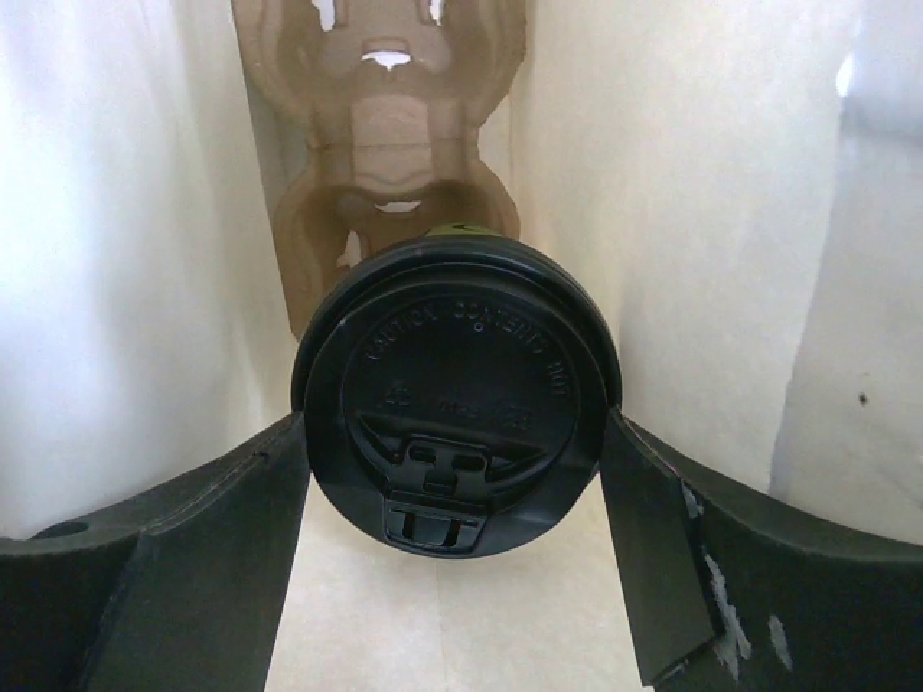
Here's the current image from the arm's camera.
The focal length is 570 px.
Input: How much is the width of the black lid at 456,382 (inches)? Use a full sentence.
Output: The black lid at 456,382 is approximately 3.1 inches in width.
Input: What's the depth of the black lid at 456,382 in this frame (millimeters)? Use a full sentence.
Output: The black lid at 456,382 lies at roughly 142 millimeters from the camera.
